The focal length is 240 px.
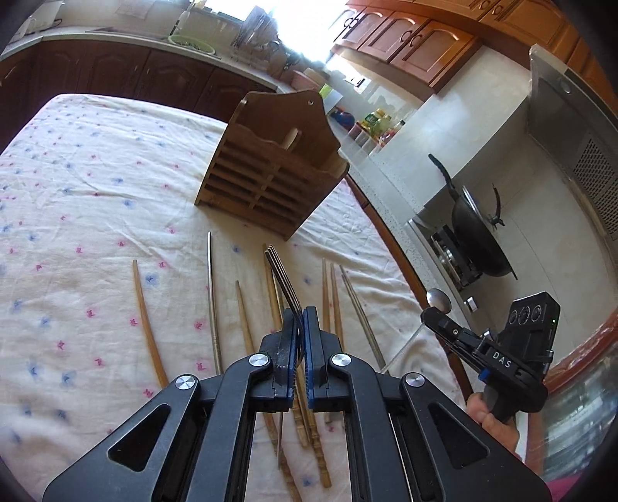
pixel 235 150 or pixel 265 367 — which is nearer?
pixel 265 367

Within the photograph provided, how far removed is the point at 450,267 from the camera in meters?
0.64

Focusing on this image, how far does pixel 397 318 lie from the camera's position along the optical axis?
1.258 feet

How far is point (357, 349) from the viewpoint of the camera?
28.1cm

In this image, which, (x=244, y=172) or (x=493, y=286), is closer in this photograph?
(x=244, y=172)

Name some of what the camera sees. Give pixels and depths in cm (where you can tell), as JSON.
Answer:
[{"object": "fork", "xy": [284, 282]}, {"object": "black wok", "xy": [479, 239], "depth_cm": 53.7}, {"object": "white flowered cloth", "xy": [97, 185], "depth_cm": 19.1}, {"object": "lone wooden chopstick", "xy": [149, 328], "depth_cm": 15.7}, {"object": "holder", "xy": [270, 174], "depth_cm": 25.9}, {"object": "single metal chopstick", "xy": [213, 301], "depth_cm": 20.9}]

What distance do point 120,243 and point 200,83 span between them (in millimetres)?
1140

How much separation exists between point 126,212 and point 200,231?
8.9 centimetres

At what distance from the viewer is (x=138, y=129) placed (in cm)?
28.8

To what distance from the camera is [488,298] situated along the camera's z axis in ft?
2.22

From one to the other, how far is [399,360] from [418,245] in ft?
1.11

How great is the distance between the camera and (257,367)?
0.247 ft

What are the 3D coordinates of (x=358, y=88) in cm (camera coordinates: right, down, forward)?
(42.4, -114.4, 132.3)

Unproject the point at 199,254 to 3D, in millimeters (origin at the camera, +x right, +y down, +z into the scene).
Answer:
(-102, 1, 234)

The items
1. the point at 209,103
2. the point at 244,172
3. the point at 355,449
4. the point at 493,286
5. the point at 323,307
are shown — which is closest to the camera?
the point at 355,449

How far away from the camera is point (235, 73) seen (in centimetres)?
91.4

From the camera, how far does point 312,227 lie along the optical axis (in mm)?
403

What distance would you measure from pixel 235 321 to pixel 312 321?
0.416 feet
